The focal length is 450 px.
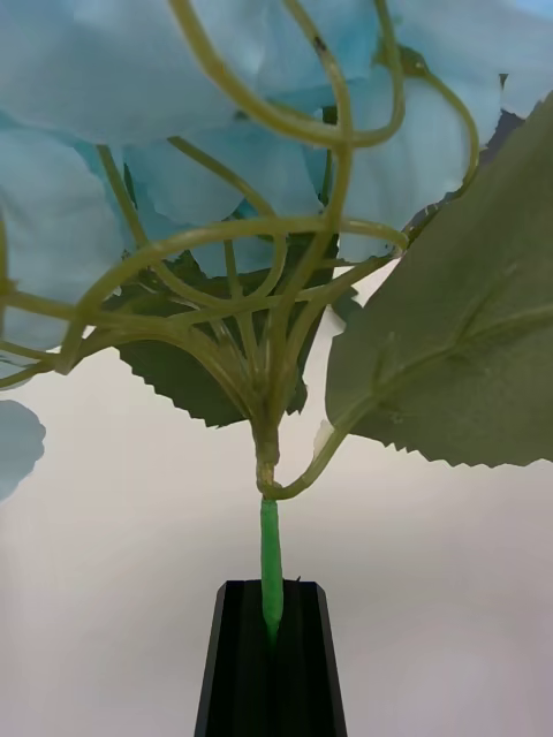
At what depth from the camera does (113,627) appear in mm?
376

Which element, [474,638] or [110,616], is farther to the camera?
[474,638]

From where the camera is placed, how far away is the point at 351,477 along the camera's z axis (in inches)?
18.92

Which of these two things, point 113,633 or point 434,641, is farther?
point 434,641

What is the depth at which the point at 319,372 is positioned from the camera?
0.502 metres

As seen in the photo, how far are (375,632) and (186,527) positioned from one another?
215mm

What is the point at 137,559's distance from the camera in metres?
0.396

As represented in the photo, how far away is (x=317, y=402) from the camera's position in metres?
0.493

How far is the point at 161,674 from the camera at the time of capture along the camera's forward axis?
37.8 cm

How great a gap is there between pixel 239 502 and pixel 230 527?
2.4cm

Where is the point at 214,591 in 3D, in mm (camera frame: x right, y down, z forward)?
(-54, 203, 408)

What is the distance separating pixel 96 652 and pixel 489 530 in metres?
0.422

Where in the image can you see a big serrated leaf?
[451,347]

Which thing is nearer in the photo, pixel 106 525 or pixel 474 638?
pixel 106 525

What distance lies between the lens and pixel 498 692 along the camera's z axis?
465 millimetres

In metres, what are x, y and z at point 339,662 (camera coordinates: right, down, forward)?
(0.062, 0.279, 0.424)

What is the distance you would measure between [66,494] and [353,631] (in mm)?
300

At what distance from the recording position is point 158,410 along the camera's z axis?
0.438 meters
